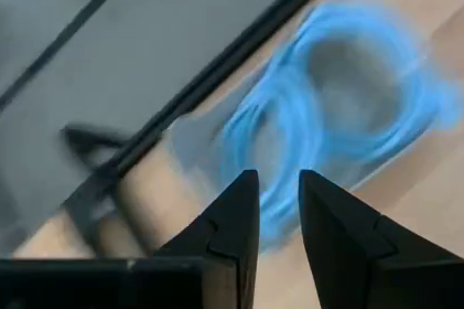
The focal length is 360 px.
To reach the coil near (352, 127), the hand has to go right.
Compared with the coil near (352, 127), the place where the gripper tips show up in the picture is lower.
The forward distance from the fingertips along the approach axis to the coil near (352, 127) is 0.228 m.
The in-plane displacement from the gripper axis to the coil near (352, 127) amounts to 0.094 m to the right and 0.071 m down.
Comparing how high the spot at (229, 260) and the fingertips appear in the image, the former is lower.
